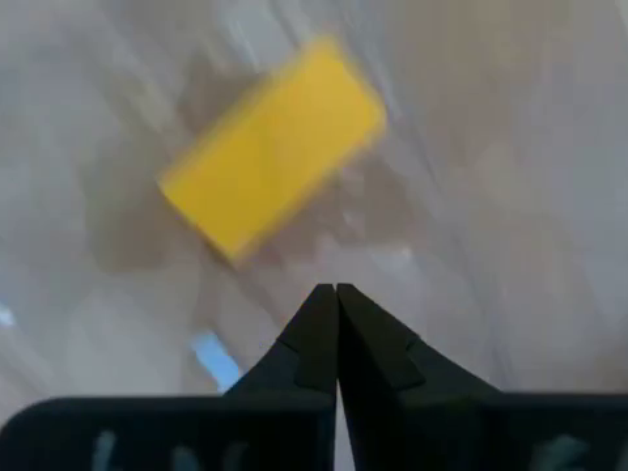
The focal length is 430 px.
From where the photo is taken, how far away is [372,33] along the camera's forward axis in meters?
0.126

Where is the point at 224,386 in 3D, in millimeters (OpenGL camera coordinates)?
(-31, -51, -143)

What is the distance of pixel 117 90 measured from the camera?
0.118 metres

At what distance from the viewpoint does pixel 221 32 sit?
11.9 cm

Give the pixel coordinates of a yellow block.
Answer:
[274,144]

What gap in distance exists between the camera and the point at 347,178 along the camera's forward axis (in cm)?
13.5

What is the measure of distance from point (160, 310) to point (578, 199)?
5.77 inches

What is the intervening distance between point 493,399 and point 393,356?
33mm

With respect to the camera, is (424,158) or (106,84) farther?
(424,158)

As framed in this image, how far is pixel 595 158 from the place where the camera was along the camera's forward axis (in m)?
0.147

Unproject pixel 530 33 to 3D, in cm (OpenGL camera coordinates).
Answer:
(6.8, 6.3, -13.4)

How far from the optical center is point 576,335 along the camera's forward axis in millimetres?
163

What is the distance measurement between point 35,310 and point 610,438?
144 millimetres

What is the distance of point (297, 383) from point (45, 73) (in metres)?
0.112

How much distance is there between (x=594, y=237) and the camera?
0.154 metres

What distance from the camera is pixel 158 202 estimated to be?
0.414 feet

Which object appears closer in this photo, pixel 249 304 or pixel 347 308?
pixel 347 308

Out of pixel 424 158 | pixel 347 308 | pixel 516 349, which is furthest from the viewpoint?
pixel 516 349
